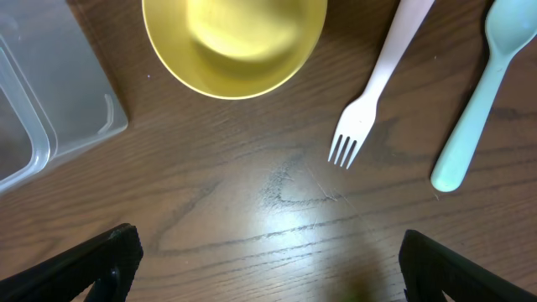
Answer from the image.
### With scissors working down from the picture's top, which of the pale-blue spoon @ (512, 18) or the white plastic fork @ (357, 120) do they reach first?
the pale-blue spoon

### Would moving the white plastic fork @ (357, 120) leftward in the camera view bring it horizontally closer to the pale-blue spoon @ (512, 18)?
no

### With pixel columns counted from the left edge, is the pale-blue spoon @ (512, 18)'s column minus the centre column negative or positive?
positive

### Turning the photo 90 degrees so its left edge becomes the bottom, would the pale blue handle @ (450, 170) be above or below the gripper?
above

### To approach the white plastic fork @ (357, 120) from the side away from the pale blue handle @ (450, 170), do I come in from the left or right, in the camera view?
left

